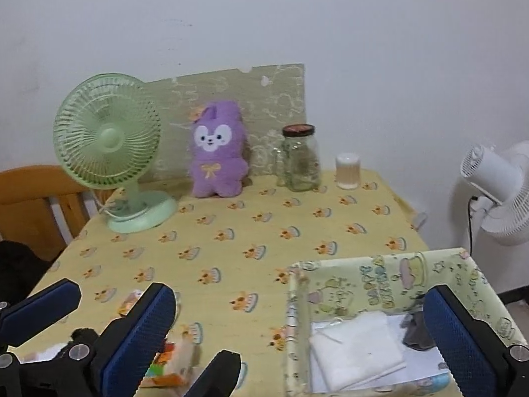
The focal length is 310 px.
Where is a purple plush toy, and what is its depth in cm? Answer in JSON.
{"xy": [217, 151], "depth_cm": 66.3}
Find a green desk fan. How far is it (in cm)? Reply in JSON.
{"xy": [109, 136], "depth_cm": 44.8}
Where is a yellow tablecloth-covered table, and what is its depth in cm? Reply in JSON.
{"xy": [251, 237], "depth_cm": 54.1}
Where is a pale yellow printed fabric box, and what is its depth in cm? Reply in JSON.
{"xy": [490, 292], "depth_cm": 24.1}
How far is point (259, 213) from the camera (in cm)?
62.1
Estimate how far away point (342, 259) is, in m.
0.309
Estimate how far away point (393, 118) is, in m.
0.751
